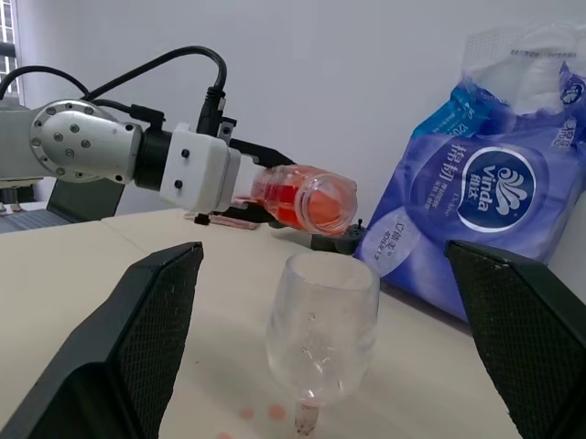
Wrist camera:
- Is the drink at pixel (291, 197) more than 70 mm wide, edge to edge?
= No
